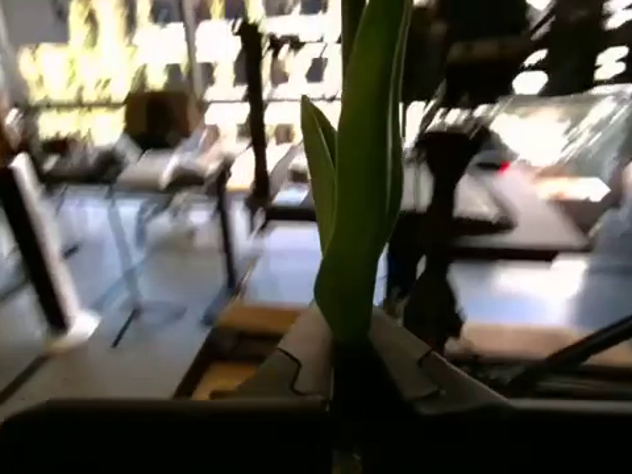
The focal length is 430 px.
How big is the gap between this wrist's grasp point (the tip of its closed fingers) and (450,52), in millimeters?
232

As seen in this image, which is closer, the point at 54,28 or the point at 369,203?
the point at 369,203

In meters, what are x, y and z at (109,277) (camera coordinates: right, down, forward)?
(-1.310, 0.255, 2.654)

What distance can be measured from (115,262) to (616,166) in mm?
3592

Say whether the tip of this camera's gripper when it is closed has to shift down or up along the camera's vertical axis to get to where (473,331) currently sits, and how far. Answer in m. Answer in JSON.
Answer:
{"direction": "down", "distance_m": 0.145}

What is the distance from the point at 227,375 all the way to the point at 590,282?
8.332 ft

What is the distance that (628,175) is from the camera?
2.979 m

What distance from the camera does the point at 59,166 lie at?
2.072 m

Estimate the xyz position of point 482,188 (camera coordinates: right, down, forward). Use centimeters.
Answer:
(46.7, -13.5, 121.3)

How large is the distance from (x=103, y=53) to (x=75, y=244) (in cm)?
146.2

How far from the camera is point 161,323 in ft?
7.248

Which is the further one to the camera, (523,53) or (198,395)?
(198,395)

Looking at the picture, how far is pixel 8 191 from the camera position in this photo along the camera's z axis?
1760mm

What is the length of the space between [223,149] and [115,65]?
5.241 ft

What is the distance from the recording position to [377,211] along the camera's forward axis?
8.7 cm

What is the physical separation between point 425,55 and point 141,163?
1.937 m

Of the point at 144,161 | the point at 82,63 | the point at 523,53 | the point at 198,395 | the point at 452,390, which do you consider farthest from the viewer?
the point at 82,63

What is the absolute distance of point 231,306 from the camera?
883 millimetres

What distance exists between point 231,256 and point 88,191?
0.799 metres

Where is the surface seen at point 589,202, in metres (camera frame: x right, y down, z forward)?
(1.916, -0.245, 3.035)

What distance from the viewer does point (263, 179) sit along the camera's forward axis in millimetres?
1029

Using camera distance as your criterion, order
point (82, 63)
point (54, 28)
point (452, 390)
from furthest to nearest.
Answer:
point (82, 63) → point (54, 28) → point (452, 390)

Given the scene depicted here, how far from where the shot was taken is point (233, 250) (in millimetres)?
2395

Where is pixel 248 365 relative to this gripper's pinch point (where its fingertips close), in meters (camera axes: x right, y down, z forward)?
(-0.123, 0.198, 0.609)

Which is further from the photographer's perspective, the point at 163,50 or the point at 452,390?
the point at 163,50

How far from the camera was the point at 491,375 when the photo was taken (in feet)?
2.176

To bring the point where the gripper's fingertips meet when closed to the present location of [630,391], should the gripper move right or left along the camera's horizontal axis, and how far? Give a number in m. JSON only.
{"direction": "right", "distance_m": 0.456}
